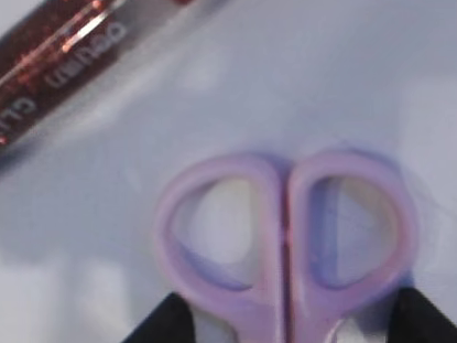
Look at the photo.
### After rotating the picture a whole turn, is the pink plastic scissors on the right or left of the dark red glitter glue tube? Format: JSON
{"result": "right"}

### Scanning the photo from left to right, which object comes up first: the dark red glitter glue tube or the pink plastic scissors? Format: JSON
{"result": "the dark red glitter glue tube"}

